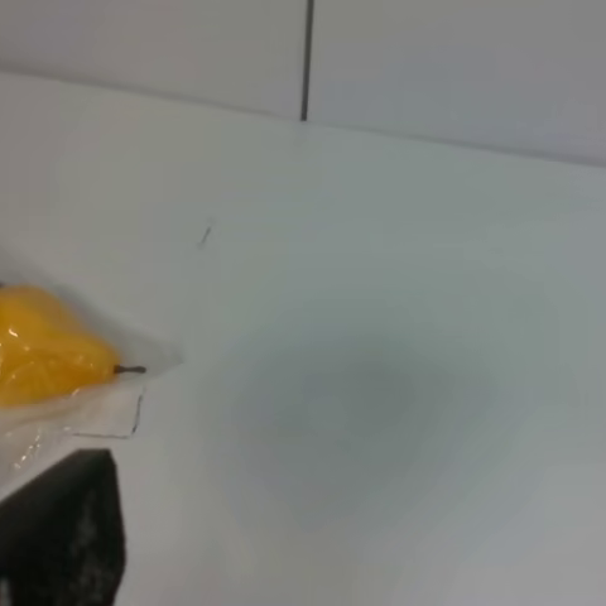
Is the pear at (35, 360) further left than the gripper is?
yes

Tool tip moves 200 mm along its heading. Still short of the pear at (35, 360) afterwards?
yes

